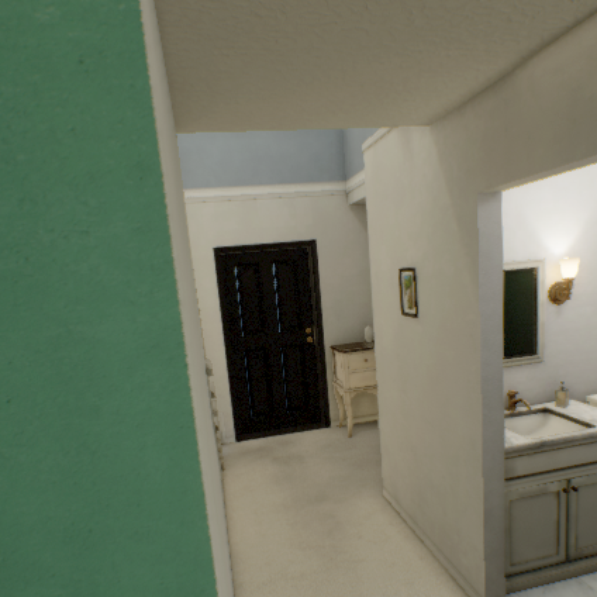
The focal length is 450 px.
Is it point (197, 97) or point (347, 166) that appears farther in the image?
point (347, 166)

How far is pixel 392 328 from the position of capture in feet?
10.1

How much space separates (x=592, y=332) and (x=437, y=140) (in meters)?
1.68

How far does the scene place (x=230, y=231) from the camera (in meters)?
4.88

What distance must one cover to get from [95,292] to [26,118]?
20 cm

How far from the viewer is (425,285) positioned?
257cm

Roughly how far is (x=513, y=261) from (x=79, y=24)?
8.92 feet

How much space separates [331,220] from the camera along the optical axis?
201 inches

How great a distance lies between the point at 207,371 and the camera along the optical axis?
2109mm

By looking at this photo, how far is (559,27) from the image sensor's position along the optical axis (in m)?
1.51

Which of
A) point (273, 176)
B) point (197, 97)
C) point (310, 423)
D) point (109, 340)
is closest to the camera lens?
point (109, 340)

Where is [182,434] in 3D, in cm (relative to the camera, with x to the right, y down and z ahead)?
(-16, 18, 59)

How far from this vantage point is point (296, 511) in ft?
10.9

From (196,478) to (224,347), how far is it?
4367mm

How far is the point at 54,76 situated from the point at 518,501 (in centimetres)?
265

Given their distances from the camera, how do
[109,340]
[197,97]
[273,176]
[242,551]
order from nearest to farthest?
[109,340], [197,97], [242,551], [273,176]

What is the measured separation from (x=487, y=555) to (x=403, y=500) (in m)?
0.98

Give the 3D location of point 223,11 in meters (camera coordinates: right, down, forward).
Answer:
(-0.19, -0.72, 1.26)

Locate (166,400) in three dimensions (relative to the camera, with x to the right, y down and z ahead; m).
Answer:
(-0.17, 0.14, 0.58)

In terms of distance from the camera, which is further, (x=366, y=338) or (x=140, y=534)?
(x=366, y=338)

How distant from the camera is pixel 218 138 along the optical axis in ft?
15.8

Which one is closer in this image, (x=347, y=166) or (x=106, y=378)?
(x=106, y=378)

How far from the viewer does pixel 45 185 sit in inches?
21.5
